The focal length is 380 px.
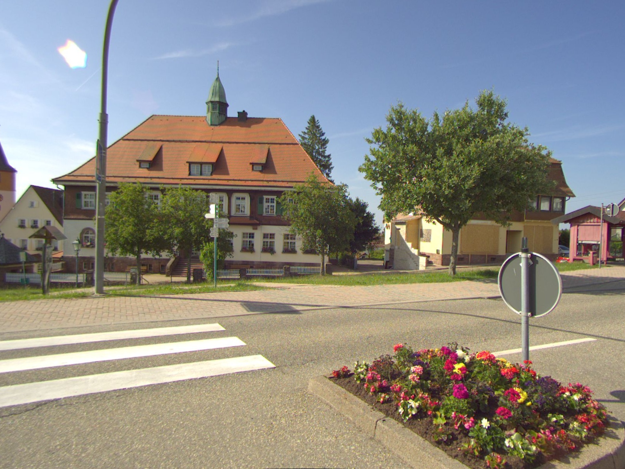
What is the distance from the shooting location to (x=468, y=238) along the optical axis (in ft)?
125

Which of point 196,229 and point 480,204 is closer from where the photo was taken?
point 480,204

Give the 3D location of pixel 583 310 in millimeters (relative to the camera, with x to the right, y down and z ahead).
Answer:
(6014, 1630, 8634)

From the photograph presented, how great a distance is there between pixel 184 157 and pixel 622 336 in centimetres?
4038

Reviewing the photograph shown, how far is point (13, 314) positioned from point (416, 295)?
877cm

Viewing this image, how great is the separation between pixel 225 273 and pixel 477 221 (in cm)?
2486

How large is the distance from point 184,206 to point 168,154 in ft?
38.3

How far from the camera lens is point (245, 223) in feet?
126

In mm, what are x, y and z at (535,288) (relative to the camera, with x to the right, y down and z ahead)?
(2110, 493, 3667)

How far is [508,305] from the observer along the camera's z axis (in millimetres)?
3900

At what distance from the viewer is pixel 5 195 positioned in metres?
70.4

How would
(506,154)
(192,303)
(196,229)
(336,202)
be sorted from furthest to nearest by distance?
(336,202) → (196,229) → (506,154) → (192,303)

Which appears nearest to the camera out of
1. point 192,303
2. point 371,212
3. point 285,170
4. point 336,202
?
point 192,303

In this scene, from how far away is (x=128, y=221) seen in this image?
2870 cm

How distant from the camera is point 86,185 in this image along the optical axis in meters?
38.6

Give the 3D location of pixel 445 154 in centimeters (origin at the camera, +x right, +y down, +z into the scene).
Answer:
(489, -284, 1425)

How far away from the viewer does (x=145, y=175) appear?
128 feet

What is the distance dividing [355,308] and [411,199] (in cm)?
620

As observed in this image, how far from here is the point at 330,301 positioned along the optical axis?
8.92 m

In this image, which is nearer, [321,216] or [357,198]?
[321,216]

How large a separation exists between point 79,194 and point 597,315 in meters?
42.8

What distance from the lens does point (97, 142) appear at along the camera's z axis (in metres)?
8.07
